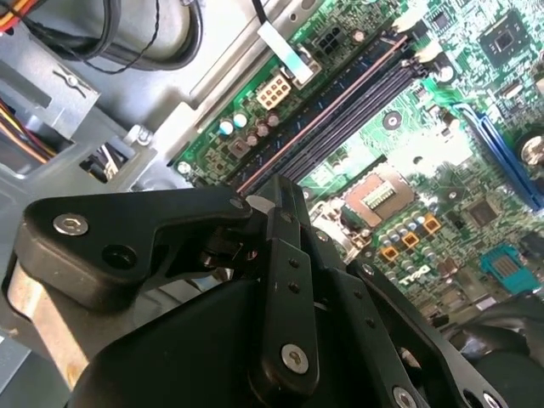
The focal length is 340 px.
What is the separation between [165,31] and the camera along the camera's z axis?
0.648 ft

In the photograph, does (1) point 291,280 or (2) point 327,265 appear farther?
(2) point 327,265

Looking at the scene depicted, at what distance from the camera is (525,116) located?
0.688ft

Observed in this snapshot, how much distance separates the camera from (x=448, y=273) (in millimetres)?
274

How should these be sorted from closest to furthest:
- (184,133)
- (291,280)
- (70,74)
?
(291,280) → (70,74) → (184,133)

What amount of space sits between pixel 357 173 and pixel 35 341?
0.198 meters

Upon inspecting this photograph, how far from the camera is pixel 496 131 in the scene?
0.208m

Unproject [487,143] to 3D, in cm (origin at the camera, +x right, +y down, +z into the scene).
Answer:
(13.7, -3.8, 21.0)

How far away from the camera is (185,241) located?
3.84 inches

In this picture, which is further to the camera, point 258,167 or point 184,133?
point 184,133

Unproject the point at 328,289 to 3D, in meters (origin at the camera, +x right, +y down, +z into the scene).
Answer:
(0.016, 0.024, 0.094)

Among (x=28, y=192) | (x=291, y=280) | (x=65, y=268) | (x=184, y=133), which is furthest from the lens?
(x=184, y=133)

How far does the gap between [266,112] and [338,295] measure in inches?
5.64

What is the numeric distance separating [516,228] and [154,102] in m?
0.277

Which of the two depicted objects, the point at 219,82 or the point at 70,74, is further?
the point at 219,82

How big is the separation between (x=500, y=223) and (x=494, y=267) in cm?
3.4

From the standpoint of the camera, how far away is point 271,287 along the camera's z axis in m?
0.078

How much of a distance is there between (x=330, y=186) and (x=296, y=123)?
0.059 metres

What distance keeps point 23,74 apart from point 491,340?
303mm

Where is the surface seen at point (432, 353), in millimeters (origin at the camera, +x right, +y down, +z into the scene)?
(43, 40, 88)

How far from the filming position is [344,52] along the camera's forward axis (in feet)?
0.621

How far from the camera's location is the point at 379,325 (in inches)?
3.24

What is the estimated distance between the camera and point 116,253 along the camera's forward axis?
2.80 inches
